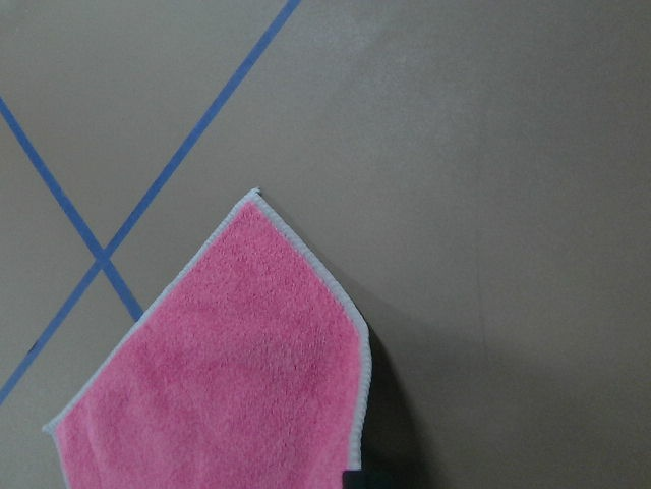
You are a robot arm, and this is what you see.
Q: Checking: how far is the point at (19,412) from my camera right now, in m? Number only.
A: 0.365
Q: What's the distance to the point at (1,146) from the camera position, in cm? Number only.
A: 46.4
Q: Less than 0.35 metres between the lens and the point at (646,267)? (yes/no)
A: Yes.
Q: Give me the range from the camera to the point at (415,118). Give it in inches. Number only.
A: 10.6
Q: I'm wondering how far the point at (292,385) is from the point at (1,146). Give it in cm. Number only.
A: 40.5
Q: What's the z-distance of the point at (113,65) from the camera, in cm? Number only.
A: 40.9
